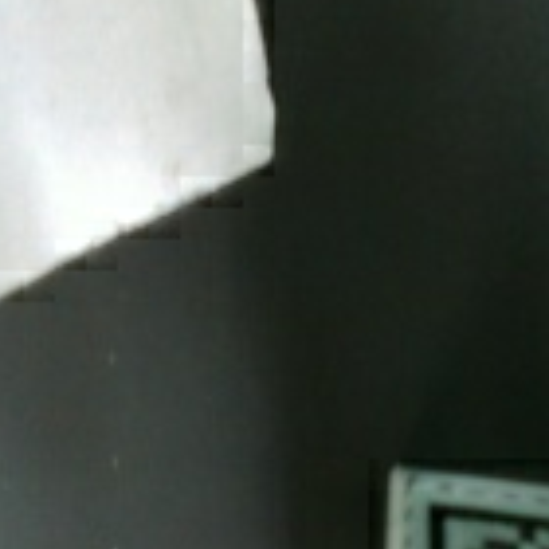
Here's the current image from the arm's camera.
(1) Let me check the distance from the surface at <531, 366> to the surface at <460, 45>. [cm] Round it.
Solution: Approx. 3 centimetres
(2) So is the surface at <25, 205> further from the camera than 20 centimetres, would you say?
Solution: No
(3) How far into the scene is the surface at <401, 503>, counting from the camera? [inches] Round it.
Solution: Approx. 3 inches
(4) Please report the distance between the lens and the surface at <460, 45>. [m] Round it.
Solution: Approx. 0.09 metres
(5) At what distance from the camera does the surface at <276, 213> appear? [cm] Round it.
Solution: Approx. 10 centimetres
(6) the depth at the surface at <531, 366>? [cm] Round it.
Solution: Approx. 9 centimetres
